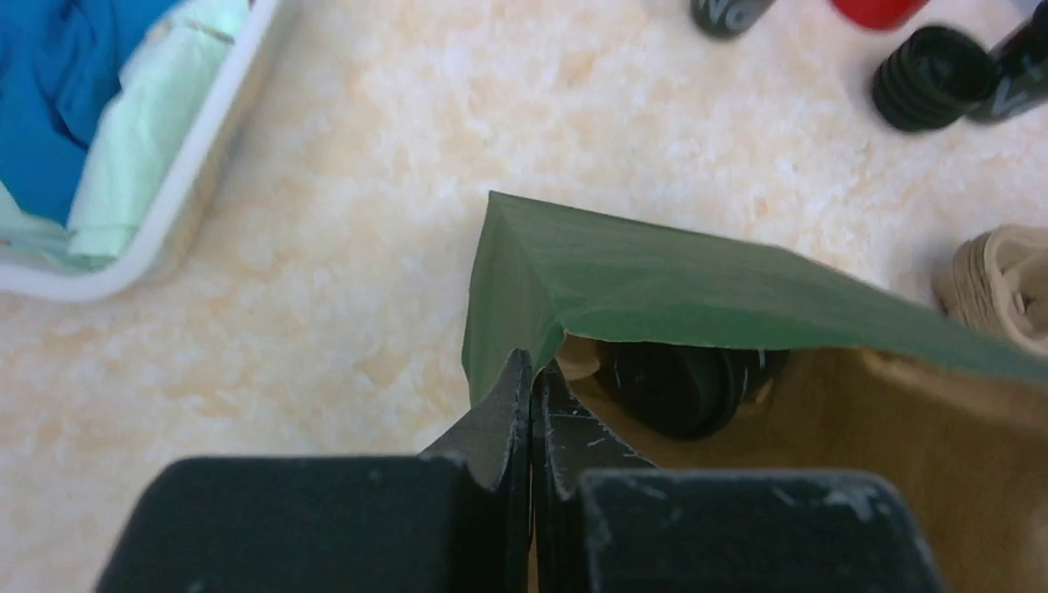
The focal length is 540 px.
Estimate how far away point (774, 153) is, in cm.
49.5
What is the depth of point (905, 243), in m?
0.491
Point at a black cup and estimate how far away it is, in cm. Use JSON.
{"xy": [937, 74], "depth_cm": 50.1}
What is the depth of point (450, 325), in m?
0.403
